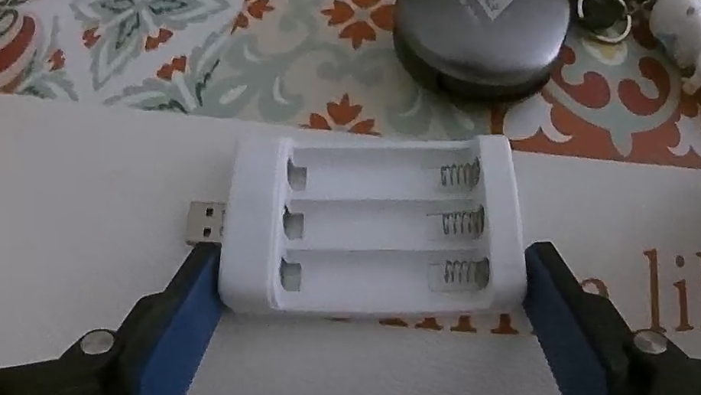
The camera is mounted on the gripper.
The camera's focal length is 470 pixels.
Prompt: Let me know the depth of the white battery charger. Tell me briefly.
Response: 0.12 metres, roughly.

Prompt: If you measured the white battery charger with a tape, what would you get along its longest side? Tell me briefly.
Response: Probably 0.08 metres.

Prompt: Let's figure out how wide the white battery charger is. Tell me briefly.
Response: 0.05 metres, roughly.

